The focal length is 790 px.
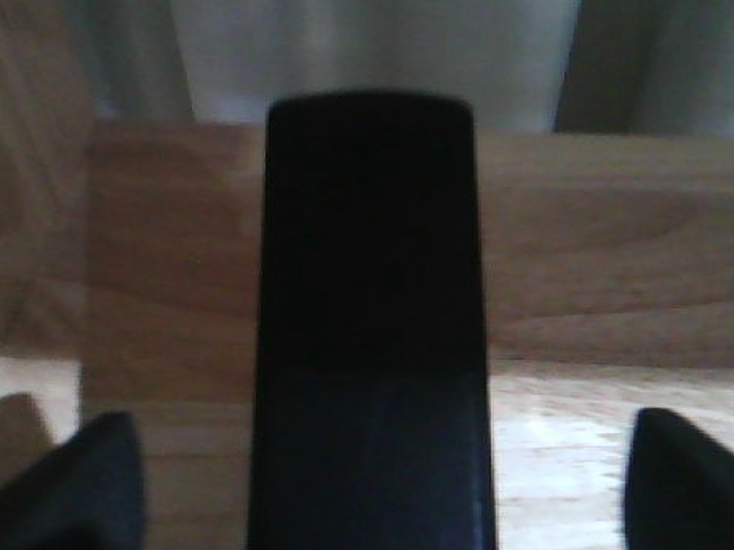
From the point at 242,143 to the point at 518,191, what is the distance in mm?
98

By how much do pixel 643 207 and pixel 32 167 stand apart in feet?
0.59

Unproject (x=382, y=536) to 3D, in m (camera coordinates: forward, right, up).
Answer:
(0.110, 0.002, -0.036)

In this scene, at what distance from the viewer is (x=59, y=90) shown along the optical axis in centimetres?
23.3

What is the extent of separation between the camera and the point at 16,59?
0.673 ft

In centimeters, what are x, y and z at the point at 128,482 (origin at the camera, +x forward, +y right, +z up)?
(11.4, -3.4, -2.9)

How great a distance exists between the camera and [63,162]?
24.8 centimetres

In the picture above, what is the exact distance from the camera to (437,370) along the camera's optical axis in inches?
4.66

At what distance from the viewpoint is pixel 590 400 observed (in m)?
0.20

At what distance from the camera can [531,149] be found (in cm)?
27.2

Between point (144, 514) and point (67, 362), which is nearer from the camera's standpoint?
point (144, 514)

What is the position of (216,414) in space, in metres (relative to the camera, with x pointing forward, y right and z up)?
(0.208, -0.040, -0.037)

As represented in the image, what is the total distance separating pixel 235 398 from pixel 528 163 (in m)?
0.13

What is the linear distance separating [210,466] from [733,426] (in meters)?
0.13

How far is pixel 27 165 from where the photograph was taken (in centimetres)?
21.8

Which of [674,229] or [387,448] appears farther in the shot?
[674,229]

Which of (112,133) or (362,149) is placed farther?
(112,133)

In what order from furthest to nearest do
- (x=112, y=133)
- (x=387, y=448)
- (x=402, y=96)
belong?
(x=112, y=133) > (x=402, y=96) > (x=387, y=448)

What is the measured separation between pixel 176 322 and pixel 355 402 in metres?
0.12

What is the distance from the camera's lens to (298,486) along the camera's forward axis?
112 millimetres

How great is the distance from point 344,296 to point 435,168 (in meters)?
0.03

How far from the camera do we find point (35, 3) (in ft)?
0.69

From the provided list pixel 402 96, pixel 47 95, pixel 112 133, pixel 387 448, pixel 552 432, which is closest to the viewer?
pixel 387 448
